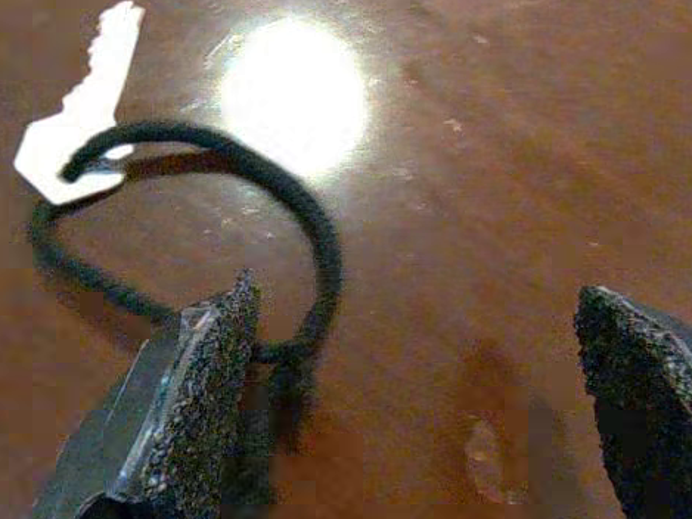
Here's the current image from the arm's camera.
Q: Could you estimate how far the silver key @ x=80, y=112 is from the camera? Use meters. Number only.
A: 0.137
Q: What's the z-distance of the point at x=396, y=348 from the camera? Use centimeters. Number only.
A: 12.7
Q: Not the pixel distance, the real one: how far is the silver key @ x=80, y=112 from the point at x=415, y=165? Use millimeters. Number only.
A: 79
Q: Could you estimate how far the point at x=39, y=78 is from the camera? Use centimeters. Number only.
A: 14.1
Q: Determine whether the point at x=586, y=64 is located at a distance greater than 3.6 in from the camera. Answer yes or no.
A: Yes
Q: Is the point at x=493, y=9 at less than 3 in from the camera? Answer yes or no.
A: No
